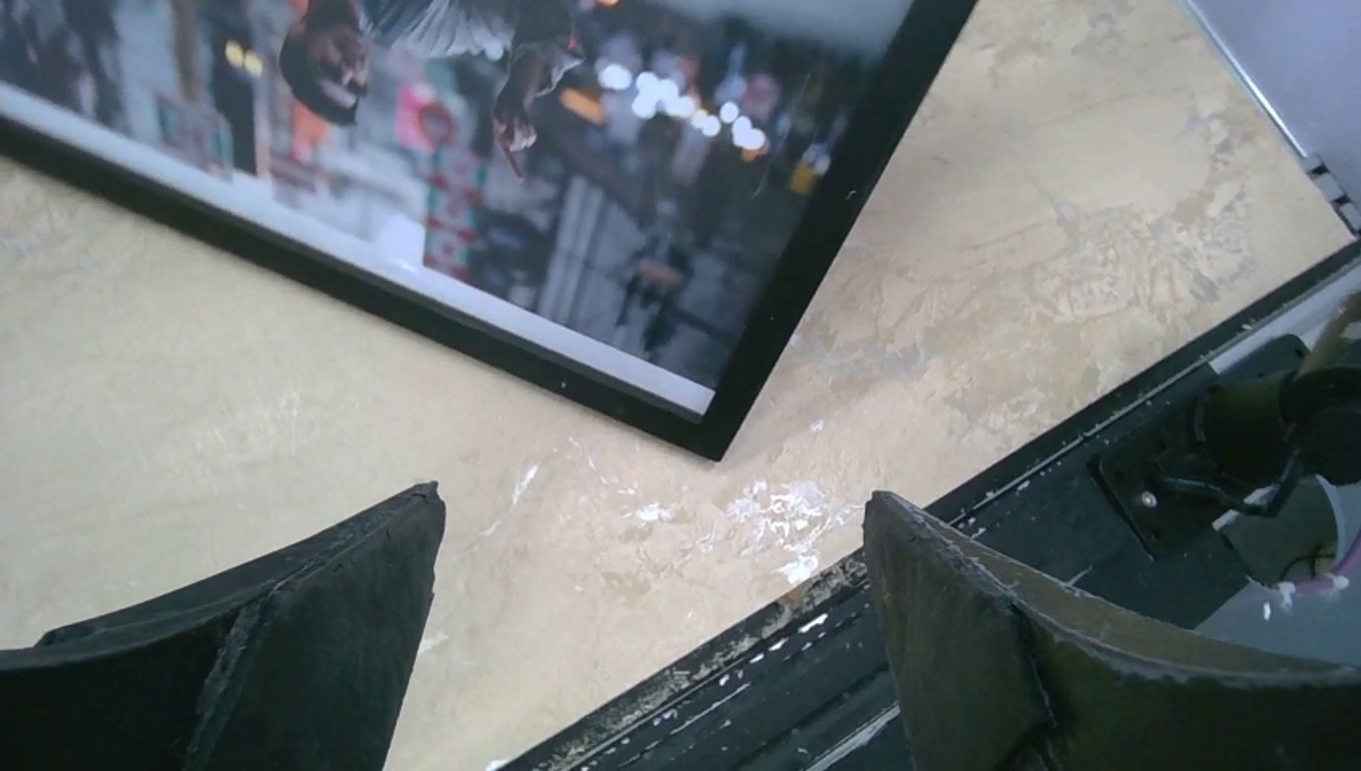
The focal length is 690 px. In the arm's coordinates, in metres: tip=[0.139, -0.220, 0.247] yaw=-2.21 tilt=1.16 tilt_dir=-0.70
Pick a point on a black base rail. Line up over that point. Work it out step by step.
Black base rail: at (1027, 514)
Where the gripper would land: (603, 570)
Gap right in the image: about 0.252 m
Gap up in the image: about 0.035 m
Image right, in the arm's axes = (cos(yaw), sin(yaw)) = (cos(-2.21), sin(-2.21)) = (-0.597, -0.803)
Image up, in the arm's axes = (-sin(yaw), cos(yaw)) = (0.803, -0.597)
Move = gap right * image right + gap up * image up = 0.252 * (-0.597, -0.803) + 0.035 * (0.803, -0.597) = (-0.122, -0.223) m
Goal = tip + move = (0.139, -0.220) + (-0.122, -0.223) = (0.017, -0.443) m
Distance to move = sqrt((-0.122)^2 + (-0.223)^2) = 0.254 m
Lined up already (within 0.02 m)? 0.254 >= 0.02, so no
